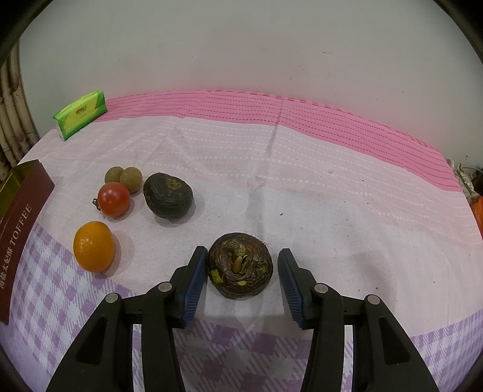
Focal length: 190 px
5.5cm of clearance, enough for the dark wrinkled fruit at (x=240, y=267)?
Answer: yes
How much distance lies between the green tissue pack at (x=96, y=105) and the red tomato at (x=113, y=196), point to point (centimeters)?
Answer: 36cm
Which is nearer in depth, the green tissue pack at (x=96, y=105) or the cloth at (x=369, y=208)?
Answer: the cloth
Where along the depth axis is the dark wrinkled fruit at (x=240, y=267), counting from the camera (centimeters)?
Answer: 10cm
